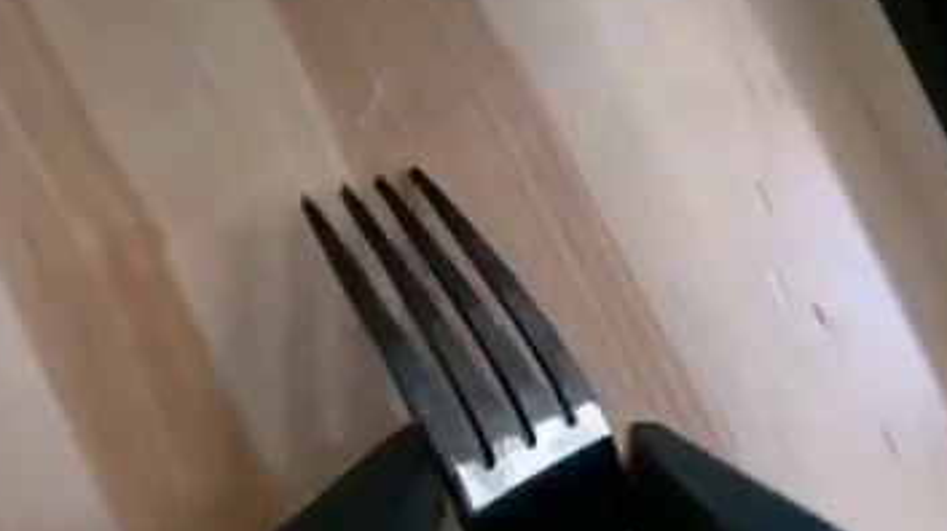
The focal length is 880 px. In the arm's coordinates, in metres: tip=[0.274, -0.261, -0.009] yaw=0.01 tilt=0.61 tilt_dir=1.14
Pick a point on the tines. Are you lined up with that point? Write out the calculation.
Tines: at (486, 355)
Where the gripper would land if lowered vertically: (529, 464)
Error right in the image ≈ -0.010 m
Error up in the image ≈ 0.011 m
Image right, in the arm's axes = (cos(yaw), sin(yaw)) = (cos(0.01), sin(0.01)) = (1.000, 0.010)
Image up, in the arm's axes = (-sin(yaw), cos(yaw)) = (-0.010, 1.000)
Move = error right × image right + error up × image up = -0.010 × (1.000, 0.010) + 0.011 × (-0.010, 1.000) = (-0.010, 0.011) m
Goal = tip + move = (0.274, -0.261) + (-0.010, 0.011) = (0.264, -0.250) m
Length of the move = √((-0.010)² + 0.011²) = 0.015 m
Lined up (within 0.02 m)? 0.015 < 0.02, so yes
